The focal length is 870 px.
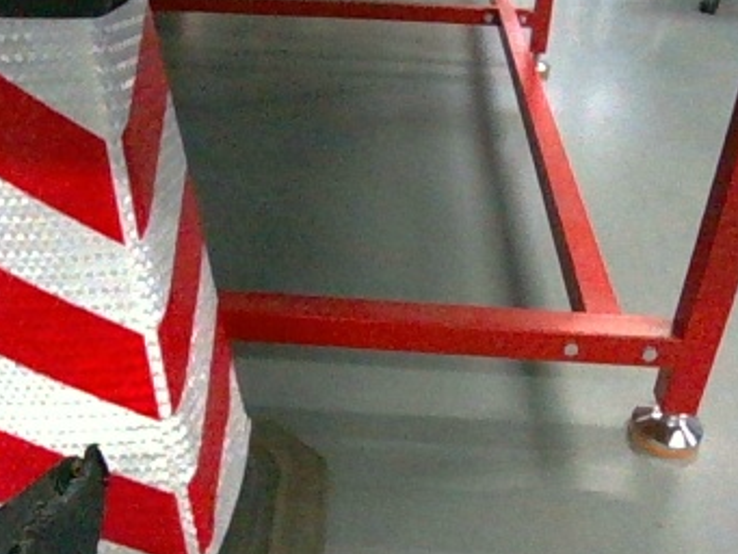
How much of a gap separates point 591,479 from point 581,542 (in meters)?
0.090

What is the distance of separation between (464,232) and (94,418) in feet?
2.844

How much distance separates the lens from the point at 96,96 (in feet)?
1.648

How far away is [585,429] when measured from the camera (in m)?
0.988

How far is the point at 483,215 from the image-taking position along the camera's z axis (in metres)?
1.429

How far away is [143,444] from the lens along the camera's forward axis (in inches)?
23.66

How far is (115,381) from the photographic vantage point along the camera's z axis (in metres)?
0.580

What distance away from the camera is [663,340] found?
0.892m

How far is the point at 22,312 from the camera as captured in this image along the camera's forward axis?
0.556 metres

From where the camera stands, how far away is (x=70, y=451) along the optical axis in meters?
0.598

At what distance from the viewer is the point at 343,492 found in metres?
0.884

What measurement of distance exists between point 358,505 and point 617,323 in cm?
32.6

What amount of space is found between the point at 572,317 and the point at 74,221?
21.80 inches

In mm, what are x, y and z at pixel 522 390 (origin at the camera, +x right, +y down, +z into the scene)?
(182, 136, 1040)

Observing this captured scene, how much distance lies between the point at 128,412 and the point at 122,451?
33 mm

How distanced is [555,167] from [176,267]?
750mm

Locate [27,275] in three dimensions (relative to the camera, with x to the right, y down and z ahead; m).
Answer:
(-0.217, -0.001, 0.546)

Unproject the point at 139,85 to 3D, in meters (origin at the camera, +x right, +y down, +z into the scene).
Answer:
(-0.145, -0.121, 0.546)
